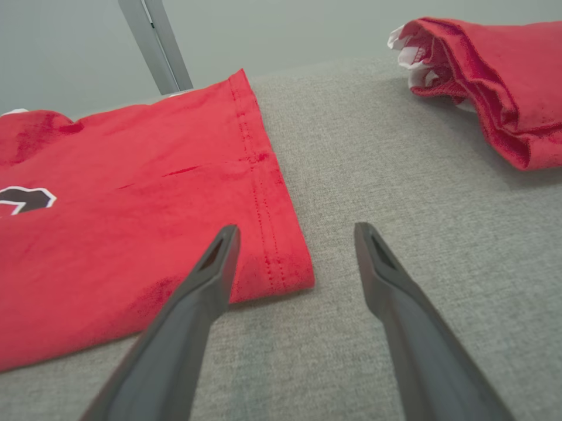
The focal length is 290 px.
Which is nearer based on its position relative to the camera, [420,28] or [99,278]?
[99,278]

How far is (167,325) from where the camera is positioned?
6.6 cm

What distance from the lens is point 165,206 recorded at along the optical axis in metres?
0.153

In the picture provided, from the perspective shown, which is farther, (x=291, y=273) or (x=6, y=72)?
(x=6, y=72)

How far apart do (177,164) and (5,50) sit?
62.6 cm

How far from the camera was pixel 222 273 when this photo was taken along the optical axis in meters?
0.084

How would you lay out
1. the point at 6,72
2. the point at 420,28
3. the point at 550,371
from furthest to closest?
the point at 6,72 > the point at 420,28 > the point at 550,371

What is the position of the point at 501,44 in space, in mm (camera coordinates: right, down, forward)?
(122, -93, 153)

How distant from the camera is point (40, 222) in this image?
0.154 metres

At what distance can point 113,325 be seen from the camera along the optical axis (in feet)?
0.387

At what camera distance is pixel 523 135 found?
0.134 m

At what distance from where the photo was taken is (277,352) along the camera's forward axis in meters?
0.108

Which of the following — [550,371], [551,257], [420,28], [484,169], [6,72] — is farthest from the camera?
[6,72]

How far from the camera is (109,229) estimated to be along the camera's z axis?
0.484 ft

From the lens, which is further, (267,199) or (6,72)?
(6,72)

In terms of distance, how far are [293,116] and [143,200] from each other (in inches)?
5.03

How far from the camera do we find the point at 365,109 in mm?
218

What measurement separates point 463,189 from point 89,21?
0.665 m

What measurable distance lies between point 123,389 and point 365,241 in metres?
0.074

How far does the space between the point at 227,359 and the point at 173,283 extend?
0.125 ft

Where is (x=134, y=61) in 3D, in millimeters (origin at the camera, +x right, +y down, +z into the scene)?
(-291, -297, 571)

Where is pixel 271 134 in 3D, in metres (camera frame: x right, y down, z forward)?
(-0.007, -0.055, 0.210)

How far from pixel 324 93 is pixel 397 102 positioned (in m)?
0.062
